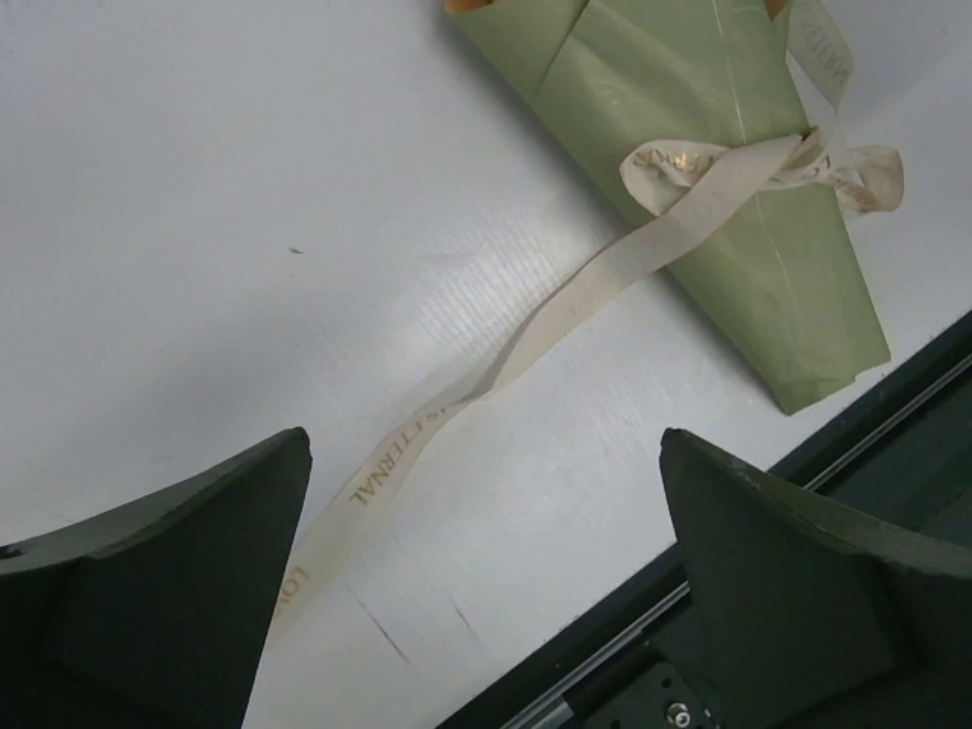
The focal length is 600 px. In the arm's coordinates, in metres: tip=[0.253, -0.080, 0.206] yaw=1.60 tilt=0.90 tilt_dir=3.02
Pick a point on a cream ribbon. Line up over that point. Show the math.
Cream ribbon: pixel (696, 196)
Where the gripper would land: (421, 401)
Gap right in the image ≈ 0.133 m
Gap up in the image ≈ 0.106 m
Image right, in the arm's axes = (cos(yaw), sin(yaw)) = (cos(1.60), sin(1.60)) = (-0.029, 1.000)
Image up, in the arm's axes = (-sin(yaw), cos(yaw)) = (-1.000, -0.029)
Move = gap right × image right + gap up × image up = 0.133 × (-0.029, 1.000) + 0.106 × (-1.000, -0.029) = (-0.110, 0.130) m
Goal = tip + move = (0.253, -0.080) + (-0.110, 0.130) = (0.143, 0.050) m
Length of the move = √((-0.110)² + 0.130²) = 0.170 m
Lined up already (within 0.02 m)? 0.170 ≥ 0.02, so no
